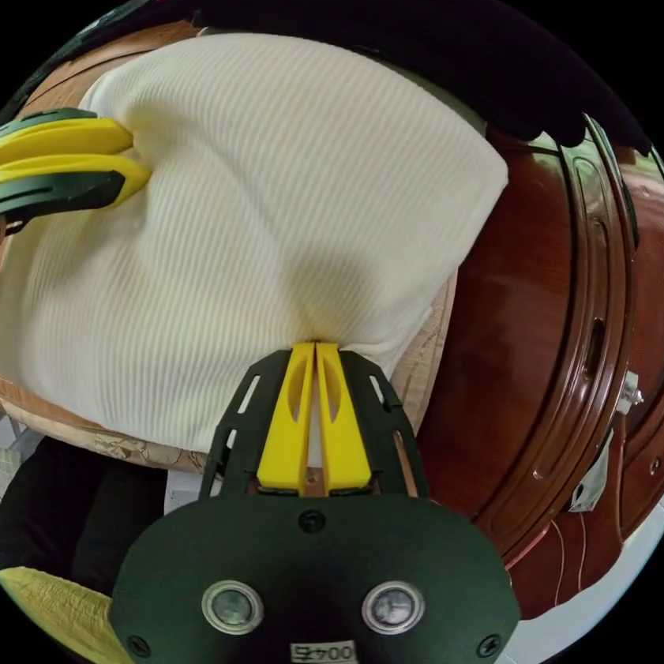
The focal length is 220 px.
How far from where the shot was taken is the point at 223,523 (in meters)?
0.04

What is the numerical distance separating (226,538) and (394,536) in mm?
40

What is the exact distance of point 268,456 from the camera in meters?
0.06

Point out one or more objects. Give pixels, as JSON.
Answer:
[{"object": "dark wooden headboard", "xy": [568, 301]}, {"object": "cream ribbed knit garment", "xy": [253, 206]}]

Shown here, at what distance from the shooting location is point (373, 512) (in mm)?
42

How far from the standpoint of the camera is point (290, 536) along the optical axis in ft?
0.12

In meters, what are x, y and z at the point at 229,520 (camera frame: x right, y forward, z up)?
(-0.024, 0.037, -0.045)

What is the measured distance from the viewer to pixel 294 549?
34mm

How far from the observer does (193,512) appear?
0.122 ft

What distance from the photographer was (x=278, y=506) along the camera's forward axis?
4.2 cm

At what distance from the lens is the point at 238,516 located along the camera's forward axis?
0.04m

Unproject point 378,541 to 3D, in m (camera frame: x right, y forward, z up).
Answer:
(0.012, 0.036, -0.047)
